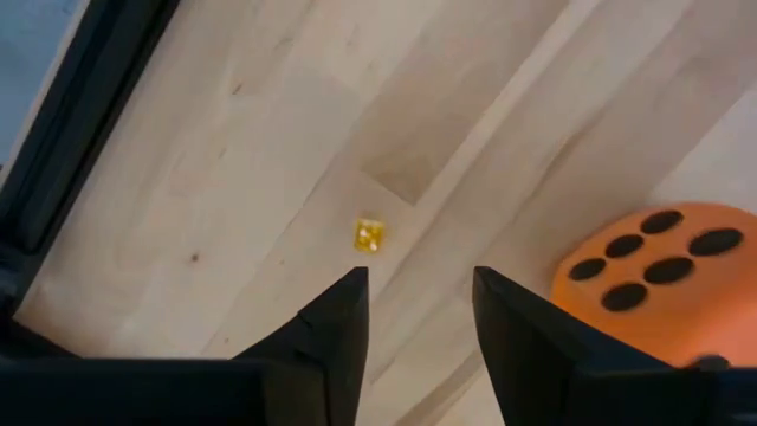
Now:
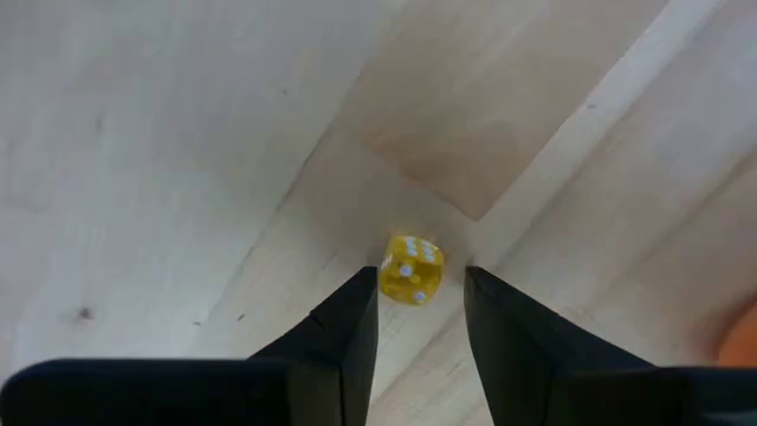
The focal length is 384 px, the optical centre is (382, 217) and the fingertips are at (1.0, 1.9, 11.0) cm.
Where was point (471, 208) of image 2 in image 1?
[409, 198]
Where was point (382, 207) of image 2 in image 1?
[359, 198]
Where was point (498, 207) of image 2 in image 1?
[424, 197]
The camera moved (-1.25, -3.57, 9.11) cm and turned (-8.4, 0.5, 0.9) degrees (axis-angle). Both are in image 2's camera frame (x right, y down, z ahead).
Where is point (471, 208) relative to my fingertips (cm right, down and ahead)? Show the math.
In image 1: (409, 198)
Lens distortion: small
Without the rotation = (409, 198) rotated by (8.4, -0.5, -0.9) degrees = (405, 140)
Disparity in y = 140 − 208 = -68 px
Pixels from centre = 140 − 217 = -77 px
Depth = (focal length × move down − pixels from centre × move ahead) / disparity = (384 × (-3.57) − (-77) × 9.11) / (-68) = (-1370.88 − (-701.47)) / (-68) = -669.41 / (-68) = 9.8 cm
Right of the camera = (x − centre x) × depth / focal length = (471 − 382) × 9.8 / 384 = 2.3 cm
Down from the camera = (y − centre y) × depth / focal length = (208 − 217) × 9.8 / 384 = -0.2 cm
From the fingertips = (right, down, depth) − fingertips = (2.3, -0.2, 9.8) − (1.0, 1.9, 11.0) = (1.3, -2.1, -1.2) cm
Between the fingers? no
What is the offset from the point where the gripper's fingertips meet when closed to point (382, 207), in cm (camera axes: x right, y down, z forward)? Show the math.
In image 1: (359, 198)
Lens distortion: small
Without the rotation = (359, 198) rotated by (8.4, -0.5, -0.9) degrees = (354, 141)
Disparity in y = 141 − 207 = -66 px
Pixels from centre = 141 − 217 = -76 px
Depth = (focal length × move down − pixels from centre × move ahead) / disparity = (384 × (-3.57) − (-76) × 9.11) / (-66) = (-1370.88 − (-692.36)) / (-66) = -678.52 / (-66) = 10.3 cm
Right of the camera = (x − centre x) × depth / focal length = (382 − 382) × 10.3 / 384 = 0.0 cm
Down from the camera = (y − centre y) × depth / focal length = (207 − 217) × 10.3 / 384 = -0.3 cm
From the fingertips = (right, down, depth) − fingertips = (0.0, -0.3, 10.3) − (1.0, 1.9, 11.0) = (-1.0, -2.2, -0.7) cm
Between the fingers? no
